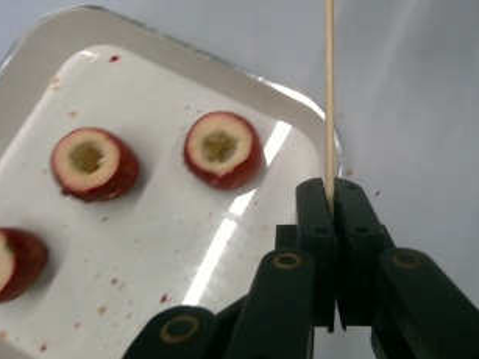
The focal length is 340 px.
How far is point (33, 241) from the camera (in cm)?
13.6
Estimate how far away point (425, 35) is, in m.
0.159
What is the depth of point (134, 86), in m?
0.156
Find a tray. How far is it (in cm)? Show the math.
Location: (159, 248)
Edges: (21, 350), (200, 51)
Apparent size = √((200 - 21)² + (350 - 51)²) = 348 px
Real size ≈ 14.3 cm
Distance = focal length × real size / apparent size = 340 × 14.3 / 348 = 14.0 cm
